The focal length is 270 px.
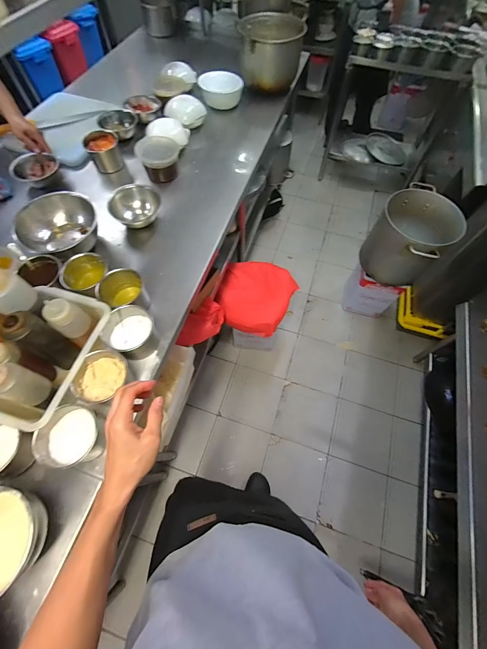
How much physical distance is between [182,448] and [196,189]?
1211 mm

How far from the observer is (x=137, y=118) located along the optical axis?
1.09m

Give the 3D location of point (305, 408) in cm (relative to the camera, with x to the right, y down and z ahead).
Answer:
(34.9, 46.7, 151.5)

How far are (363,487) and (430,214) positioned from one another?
1.35 meters

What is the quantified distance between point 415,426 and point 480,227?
0.98 meters

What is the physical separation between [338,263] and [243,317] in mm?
1054

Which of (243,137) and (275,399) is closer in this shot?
(243,137)

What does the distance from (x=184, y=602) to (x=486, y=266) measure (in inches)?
59.77

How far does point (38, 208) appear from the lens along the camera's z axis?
786 mm

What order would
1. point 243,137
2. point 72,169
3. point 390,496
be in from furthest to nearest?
point 390,496 → point 243,137 → point 72,169

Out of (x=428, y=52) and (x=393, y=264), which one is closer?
(x=393, y=264)

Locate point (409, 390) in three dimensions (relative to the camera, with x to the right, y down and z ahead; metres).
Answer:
(0.930, 0.370, 1.523)

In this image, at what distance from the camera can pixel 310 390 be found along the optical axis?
1.54 metres

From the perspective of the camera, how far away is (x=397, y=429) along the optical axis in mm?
1424

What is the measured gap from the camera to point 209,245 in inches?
36.67

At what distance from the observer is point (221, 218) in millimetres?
971

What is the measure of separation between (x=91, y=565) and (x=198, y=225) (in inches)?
35.24

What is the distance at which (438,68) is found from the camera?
59.74 inches

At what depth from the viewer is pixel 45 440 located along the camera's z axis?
568mm

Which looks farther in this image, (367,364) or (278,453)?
(367,364)

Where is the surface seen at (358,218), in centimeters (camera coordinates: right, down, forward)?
(89.0, -82.3, 210.7)

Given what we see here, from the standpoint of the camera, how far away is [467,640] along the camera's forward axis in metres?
0.72

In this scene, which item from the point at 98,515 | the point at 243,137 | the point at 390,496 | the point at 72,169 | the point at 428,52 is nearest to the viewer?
the point at 98,515
